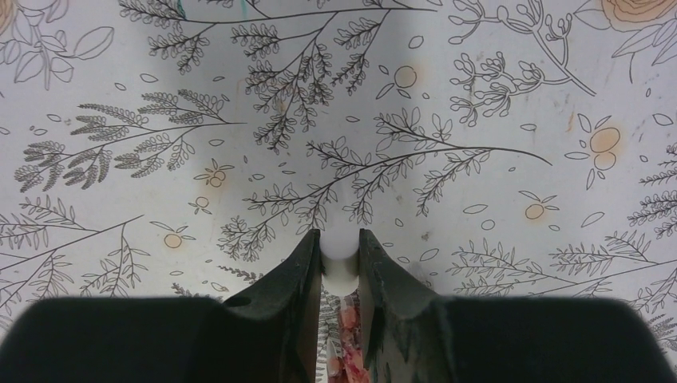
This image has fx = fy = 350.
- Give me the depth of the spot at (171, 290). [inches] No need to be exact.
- Roughly 7 inches.
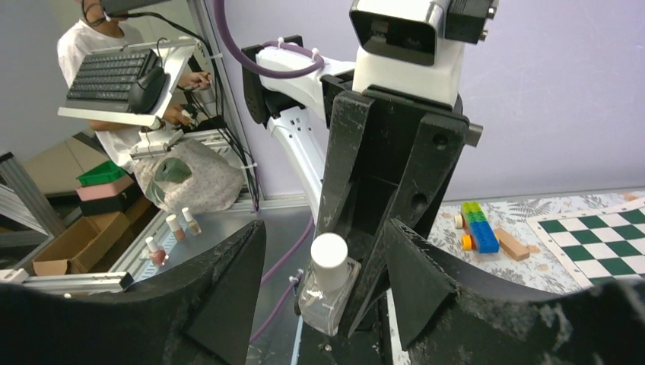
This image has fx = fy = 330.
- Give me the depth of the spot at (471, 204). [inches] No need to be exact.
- Roughly 26 inches.
